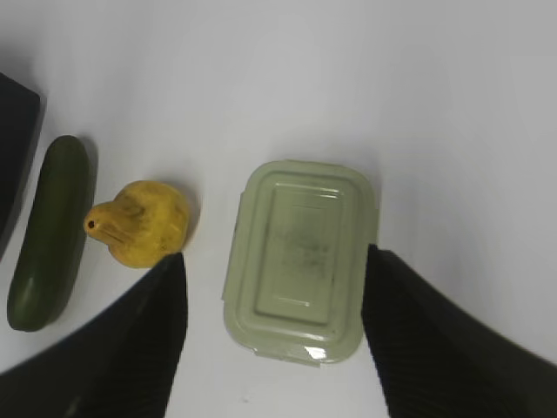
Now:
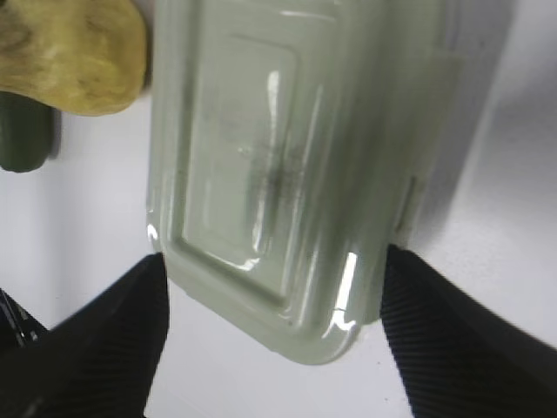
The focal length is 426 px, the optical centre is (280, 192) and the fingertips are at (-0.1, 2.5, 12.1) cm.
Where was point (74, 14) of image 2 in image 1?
[170, 201]
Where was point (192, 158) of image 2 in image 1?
[267, 261]
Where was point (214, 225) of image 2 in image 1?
[281, 294]
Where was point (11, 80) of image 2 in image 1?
[122, 235]
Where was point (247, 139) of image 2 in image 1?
[301, 246]
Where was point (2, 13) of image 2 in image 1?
[124, 198]
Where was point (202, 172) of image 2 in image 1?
[273, 268]
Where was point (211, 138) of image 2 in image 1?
[280, 249]
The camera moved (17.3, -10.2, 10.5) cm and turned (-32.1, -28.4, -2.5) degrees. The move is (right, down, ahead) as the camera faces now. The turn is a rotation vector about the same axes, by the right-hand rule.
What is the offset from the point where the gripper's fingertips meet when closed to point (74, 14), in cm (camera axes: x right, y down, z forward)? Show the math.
Same point in image 1: (170, 201)
Lens distortion: small
Without the rotation = (170, 201) rotated by (32.1, 28.4, 2.5) degrees = (397, -69)
Shift in x = 397 - 74 = 323 px
Pixels from centre = 397 - 280 = 117 px
Depth = (focal length * move right - pixels from centre * move ahead) / shift = (426 * 17.3 - 117 * 10.5) / 323 = (7369.8 - 1228.5) / 323 = 6141.3 / 323 = 19.0 cm
Right of the camera = (x - centre x) * depth / focal length = (74 - 280) * 19.0 / 426 = -9.2 cm
Down from the camera = (y - centre y) * depth / focal length = (14 - 192) * 19.0 / 426 = -7.9 cm
From the fingertips = (right, down, depth) - fingertips = (-9.2, -7.9, 19.0) - (-0.1, 2.5, 12.1) = (-9.1, -10.4, 6.9) cm
If I closed now, would that point be between the fingertips? no
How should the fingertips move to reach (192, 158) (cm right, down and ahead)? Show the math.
Same point in image 1: (267, 261)
Lens distortion: small
Without the rotation = (267, 261) rotated by (32.1, 28.4, 2.5) degrees = (511, 4)
Shift in x = 511 - 192 = 319 px
Pixels from centre = 511 - 280 = 231 px
Depth = (focal length * move right - pixels from centre * move ahead) / shift = (426 * 17.3 - 231 * 10.5) / 319 = (7369.8 - 2425.5) / 319 = 4944.3 / 319 = 15.5 cm
Right of the camera = (x - centre x) * depth / focal length = (192 - 280) * 15.5 / 426 = -3.2 cm
Down from the camera = (y - centre y) * depth / focal length = (158 - 192) * 15.5 / 426 = -1.2 cm
From the fingertips = (right, down, depth) - fingertips = (-3.2, -1.2, 15.5) - (-0.1, 2.5, 12.1) = (-3.1, -3.7, 3.4) cm
If I closed now, would that point be between the fingertips? no
